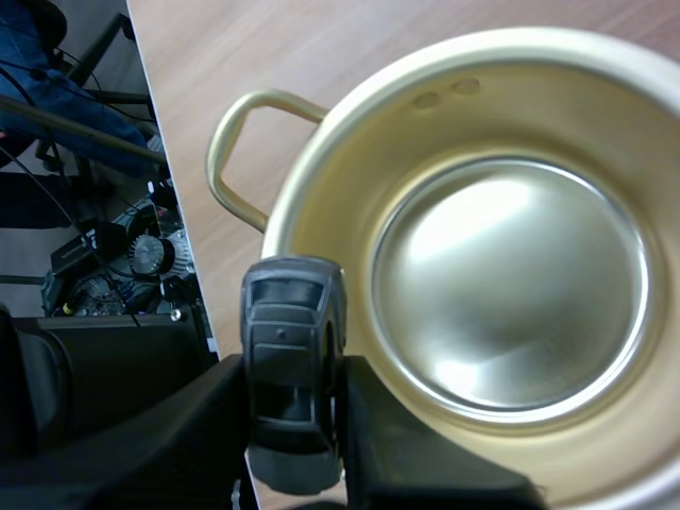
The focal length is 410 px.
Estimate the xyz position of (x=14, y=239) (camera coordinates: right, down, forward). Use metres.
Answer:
(-1.240, -0.074, 1.539)

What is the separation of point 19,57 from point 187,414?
4.284 feet

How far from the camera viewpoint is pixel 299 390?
0.10 meters

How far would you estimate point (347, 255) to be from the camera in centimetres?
20.1

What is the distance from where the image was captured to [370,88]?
15.3 centimetres

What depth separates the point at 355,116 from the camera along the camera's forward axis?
0.515 feet

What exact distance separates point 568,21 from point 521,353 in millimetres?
153

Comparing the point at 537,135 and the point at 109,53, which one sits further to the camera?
the point at 109,53

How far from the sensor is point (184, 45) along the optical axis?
1.021 ft

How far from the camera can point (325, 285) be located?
0.10 metres

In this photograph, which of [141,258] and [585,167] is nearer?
[585,167]

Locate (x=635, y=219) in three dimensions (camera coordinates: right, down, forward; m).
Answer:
(0.118, -0.016, 0.164)

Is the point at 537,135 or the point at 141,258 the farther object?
the point at 141,258

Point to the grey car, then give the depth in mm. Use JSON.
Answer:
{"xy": [292, 319], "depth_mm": 101}

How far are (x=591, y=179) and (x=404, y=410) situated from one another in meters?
0.14

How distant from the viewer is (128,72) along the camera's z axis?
1418mm

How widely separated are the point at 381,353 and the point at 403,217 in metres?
0.07

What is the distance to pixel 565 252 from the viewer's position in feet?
0.58
